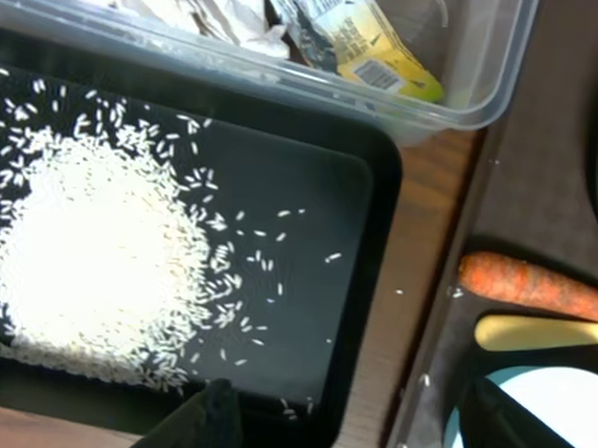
Operator: Suppose the carrot at (500, 278) gets bumped leftward in the photo. Does that move it toward the centre?
Robot: Yes.
Operator: Judged from the camera's view, is the sentence 'the light blue cup at (588, 410) is not on the gripper's left' false or true?
Robot: True.
Operator: Cropping away the lower part of the picture bit by bit, which of the light blue cup at (588, 410) or the carrot at (500, 278) is the last to remain?
Robot: The carrot.
Operator: Pulling the carrot at (500, 278) toward the side edge of the photo it's closest to: left or right?
Robot: Right.
